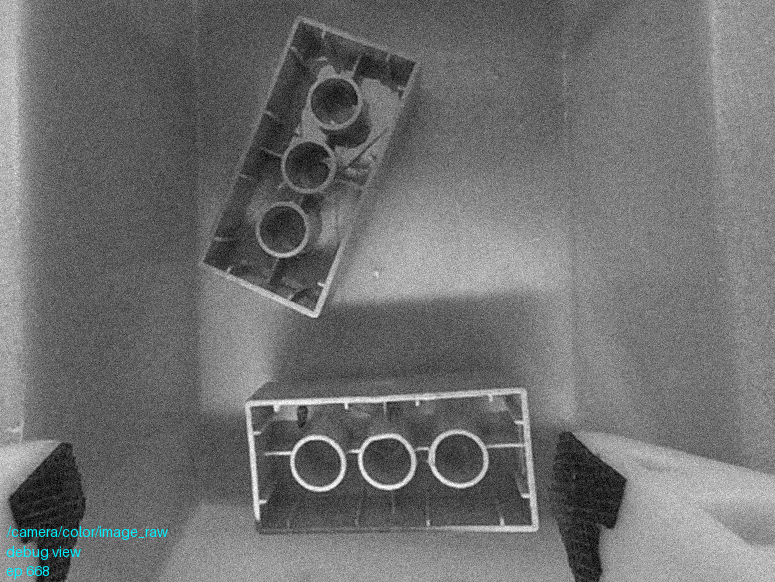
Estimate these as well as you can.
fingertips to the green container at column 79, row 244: 57 millimetres
